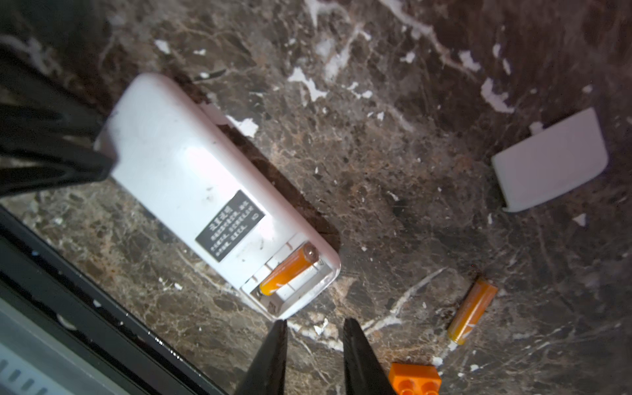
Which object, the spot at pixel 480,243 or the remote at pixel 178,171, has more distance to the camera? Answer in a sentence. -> The spot at pixel 480,243 sits farther back.
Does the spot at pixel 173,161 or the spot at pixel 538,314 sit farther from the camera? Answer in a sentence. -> The spot at pixel 538,314 is further away.
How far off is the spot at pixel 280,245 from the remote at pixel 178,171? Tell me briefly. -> Best guess: 0.060 meters.
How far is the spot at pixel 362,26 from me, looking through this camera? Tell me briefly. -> About 0.103 meters.
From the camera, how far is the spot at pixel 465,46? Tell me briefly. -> Around 0.104 meters.
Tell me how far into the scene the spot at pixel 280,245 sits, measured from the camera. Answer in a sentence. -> It's roughly 0.115 meters from the lens.
